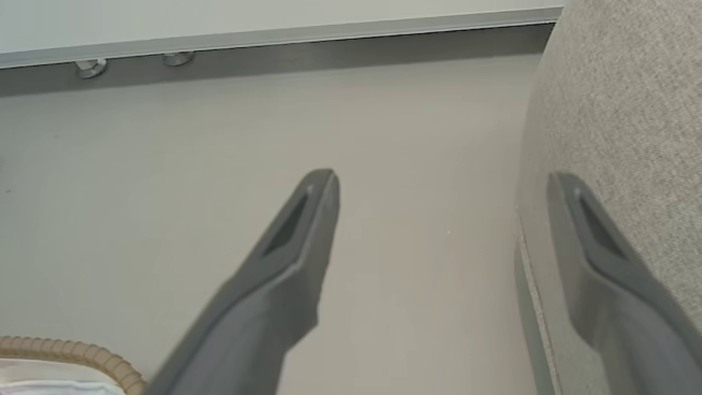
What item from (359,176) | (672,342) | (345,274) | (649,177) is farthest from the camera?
(359,176)

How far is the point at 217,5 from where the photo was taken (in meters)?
0.546

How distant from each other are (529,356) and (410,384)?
9.5cm

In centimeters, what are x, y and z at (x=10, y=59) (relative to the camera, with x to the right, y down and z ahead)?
(-38.0, -15.6, 62.3)

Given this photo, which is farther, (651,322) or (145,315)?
(145,315)

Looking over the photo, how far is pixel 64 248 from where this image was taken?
1.796ft

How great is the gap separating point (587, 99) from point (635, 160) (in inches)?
1.72

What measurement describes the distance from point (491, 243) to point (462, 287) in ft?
0.162

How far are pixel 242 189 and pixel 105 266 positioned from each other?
0.138 metres

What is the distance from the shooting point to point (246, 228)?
0.522 meters

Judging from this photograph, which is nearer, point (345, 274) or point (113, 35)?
point (345, 274)

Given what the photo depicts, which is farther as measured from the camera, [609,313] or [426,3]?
[426,3]

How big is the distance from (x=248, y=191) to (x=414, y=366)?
9.44 inches

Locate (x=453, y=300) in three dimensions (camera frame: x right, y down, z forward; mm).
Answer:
(87, 86, 445)

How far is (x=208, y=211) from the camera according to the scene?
54.1 cm

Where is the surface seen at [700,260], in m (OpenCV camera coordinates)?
(0.099, 0.019, 0.140)

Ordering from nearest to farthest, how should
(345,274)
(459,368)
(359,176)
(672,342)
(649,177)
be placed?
(672,342) → (649,177) → (459,368) → (345,274) → (359,176)

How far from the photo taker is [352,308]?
457mm

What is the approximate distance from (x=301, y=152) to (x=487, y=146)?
0.196m

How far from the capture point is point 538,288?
1.013 feet

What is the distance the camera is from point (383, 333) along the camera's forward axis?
1.446 ft

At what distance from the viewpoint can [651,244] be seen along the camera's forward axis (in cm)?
15.9

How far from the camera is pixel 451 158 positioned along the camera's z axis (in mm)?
527
